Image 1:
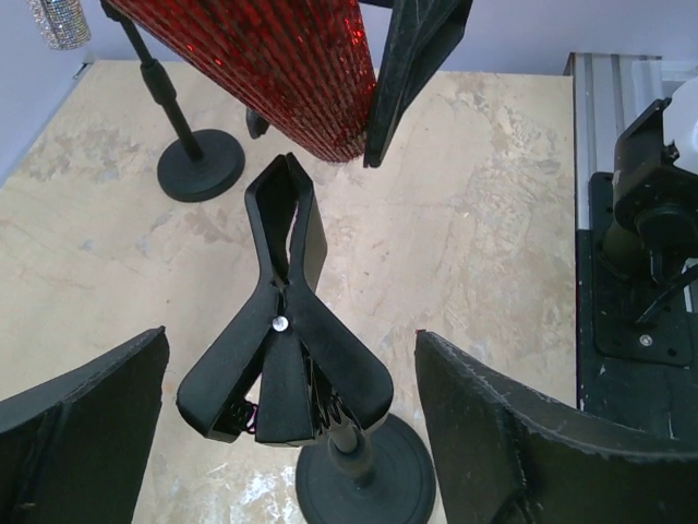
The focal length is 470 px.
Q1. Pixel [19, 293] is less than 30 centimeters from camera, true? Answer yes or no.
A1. no

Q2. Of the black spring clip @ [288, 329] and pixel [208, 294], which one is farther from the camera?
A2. pixel [208, 294]

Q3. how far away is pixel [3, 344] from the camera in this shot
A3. 46.6 centimeters

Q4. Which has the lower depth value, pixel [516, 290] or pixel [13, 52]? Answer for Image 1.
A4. pixel [516, 290]

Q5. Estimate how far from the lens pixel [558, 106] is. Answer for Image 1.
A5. 57.1 centimeters

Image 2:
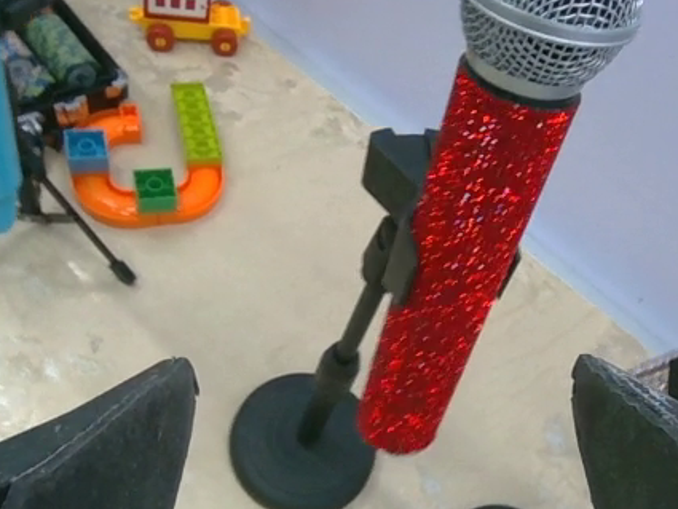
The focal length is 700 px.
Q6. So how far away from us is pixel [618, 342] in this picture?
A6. 63.7 centimeters

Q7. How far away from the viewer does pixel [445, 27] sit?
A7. 65.1 centimeters

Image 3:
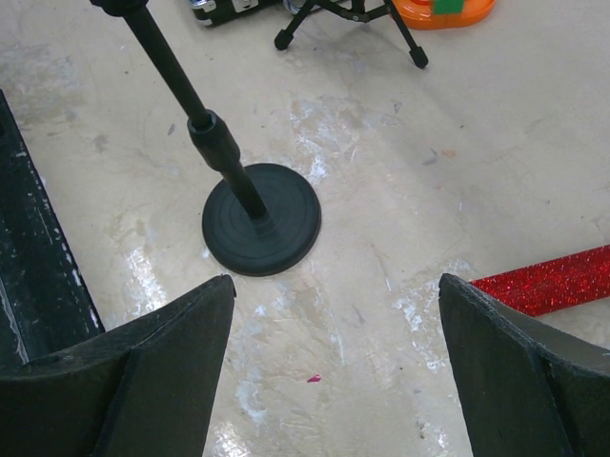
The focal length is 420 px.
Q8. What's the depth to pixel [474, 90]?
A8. 41.4 centimeters

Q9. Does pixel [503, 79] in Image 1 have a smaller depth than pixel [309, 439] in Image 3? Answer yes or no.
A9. no

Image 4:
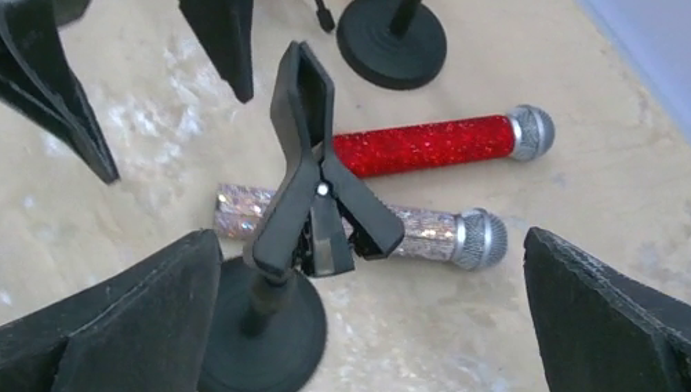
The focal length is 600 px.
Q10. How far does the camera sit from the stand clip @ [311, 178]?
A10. 19.9 centimeters

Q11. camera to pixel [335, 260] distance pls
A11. 19.9 centimeters

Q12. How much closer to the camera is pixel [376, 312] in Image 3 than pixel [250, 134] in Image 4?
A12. 16.5 centimeters

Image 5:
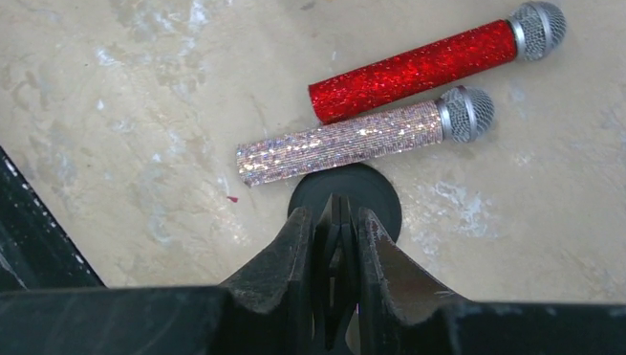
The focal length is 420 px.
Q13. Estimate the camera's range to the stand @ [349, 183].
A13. 39.6 centimeters

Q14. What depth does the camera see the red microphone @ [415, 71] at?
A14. 36.0 centimeters

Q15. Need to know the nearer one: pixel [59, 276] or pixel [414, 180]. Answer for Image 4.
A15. pixel [59, 276]

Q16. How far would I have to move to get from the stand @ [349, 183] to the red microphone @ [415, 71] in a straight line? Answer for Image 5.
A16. 11.9 centimeters

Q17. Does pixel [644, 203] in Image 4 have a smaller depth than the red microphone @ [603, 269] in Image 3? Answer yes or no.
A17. no

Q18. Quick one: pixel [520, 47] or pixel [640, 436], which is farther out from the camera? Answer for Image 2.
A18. pixel [520, 47]

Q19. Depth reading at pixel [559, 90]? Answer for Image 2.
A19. 19.5 centimeters

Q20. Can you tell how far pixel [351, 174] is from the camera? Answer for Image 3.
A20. 39.8 centimeters

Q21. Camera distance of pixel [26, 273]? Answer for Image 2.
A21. 55.7 centimeters

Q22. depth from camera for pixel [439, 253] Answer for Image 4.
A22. 47.1 centimeters

